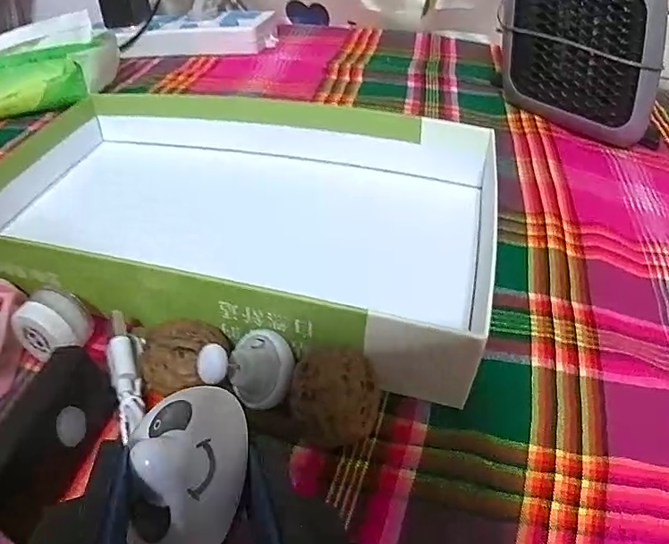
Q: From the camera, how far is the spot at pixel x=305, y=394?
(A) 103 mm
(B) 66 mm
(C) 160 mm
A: C
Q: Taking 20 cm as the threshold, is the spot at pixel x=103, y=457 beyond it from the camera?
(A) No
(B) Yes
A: A
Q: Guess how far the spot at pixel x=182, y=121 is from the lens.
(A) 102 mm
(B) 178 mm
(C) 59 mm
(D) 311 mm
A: D
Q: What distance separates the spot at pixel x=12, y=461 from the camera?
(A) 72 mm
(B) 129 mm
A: B
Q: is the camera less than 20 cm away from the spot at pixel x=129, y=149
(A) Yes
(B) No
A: B
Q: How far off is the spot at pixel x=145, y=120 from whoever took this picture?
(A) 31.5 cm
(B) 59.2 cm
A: A
